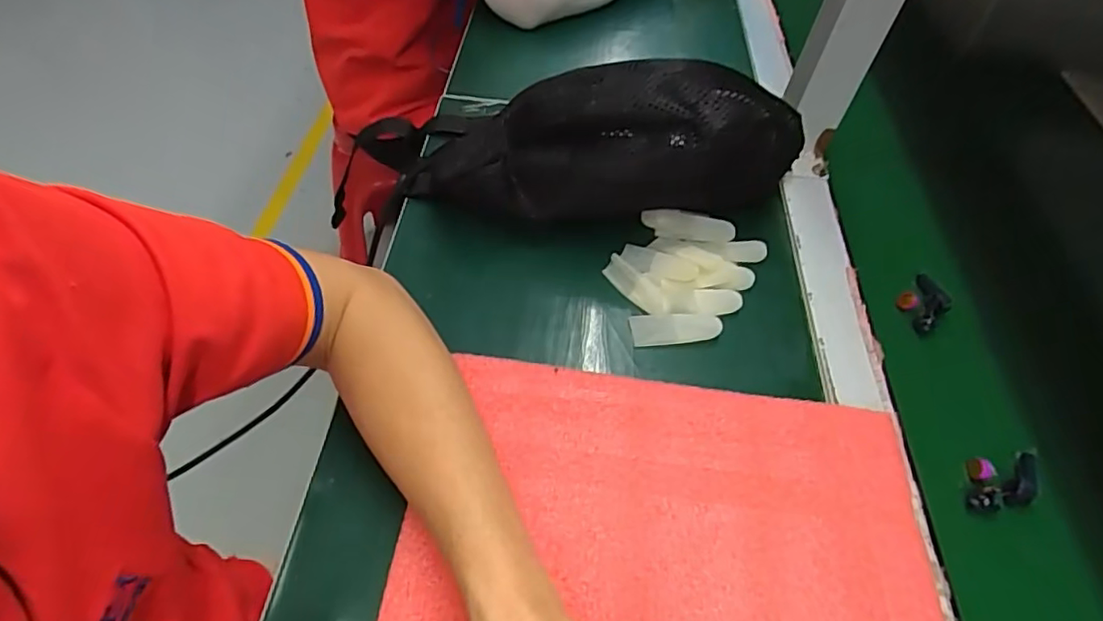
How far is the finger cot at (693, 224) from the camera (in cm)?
45.2
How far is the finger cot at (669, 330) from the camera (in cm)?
39.1
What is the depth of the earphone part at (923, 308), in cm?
41.6
